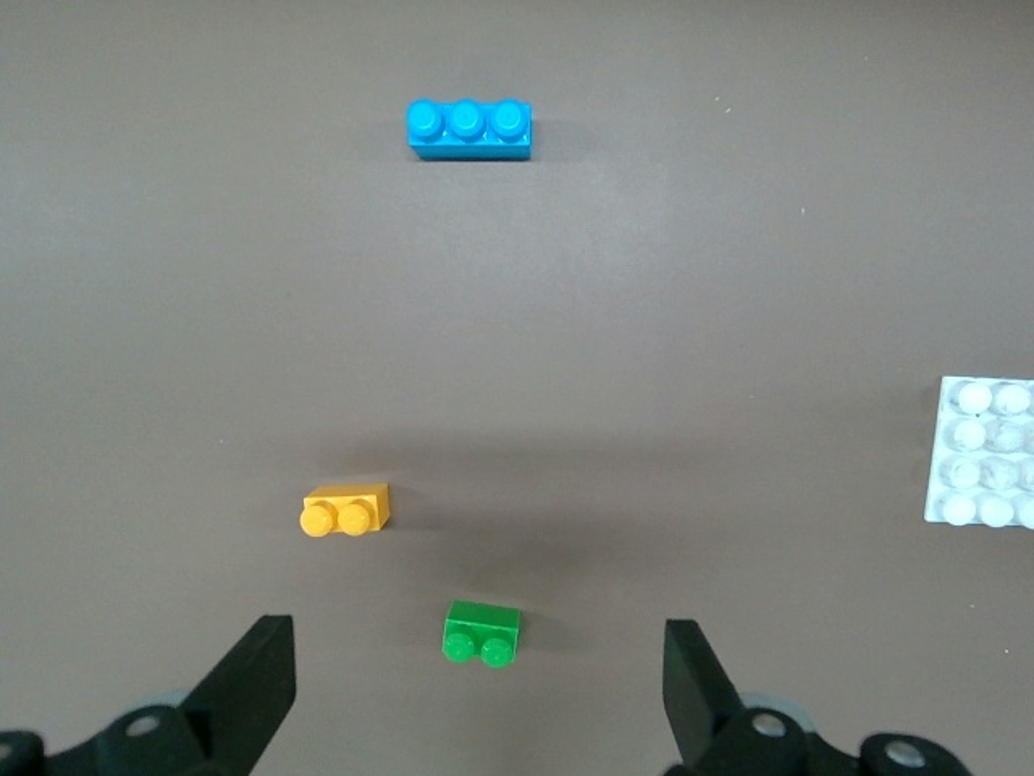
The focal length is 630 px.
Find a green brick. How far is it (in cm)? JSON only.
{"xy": [479, 629], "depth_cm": 52.9}
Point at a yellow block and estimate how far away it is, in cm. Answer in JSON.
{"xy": [353, 510], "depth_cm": 50.3}
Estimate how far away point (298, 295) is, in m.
0.535
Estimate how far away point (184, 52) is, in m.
0.510
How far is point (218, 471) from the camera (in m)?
0.558
